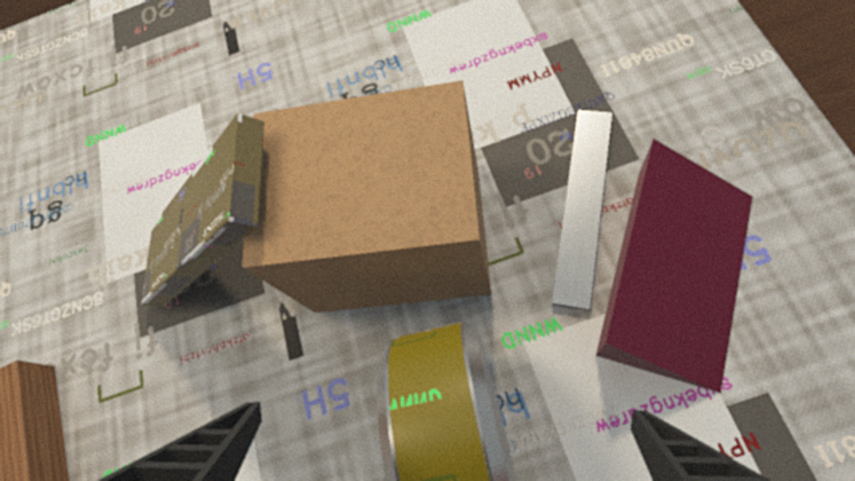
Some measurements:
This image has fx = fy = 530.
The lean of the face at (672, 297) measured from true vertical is 58 deg.
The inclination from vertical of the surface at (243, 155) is 41 deg.
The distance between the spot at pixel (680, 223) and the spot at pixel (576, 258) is 4.6 cm.
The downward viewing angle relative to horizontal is 67 deg.
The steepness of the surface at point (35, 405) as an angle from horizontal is 90 deg.
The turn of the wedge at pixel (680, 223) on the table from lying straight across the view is 71 deg.
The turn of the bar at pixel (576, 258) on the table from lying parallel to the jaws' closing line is 79 deg.
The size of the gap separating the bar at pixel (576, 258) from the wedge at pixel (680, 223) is 0.7 cm.
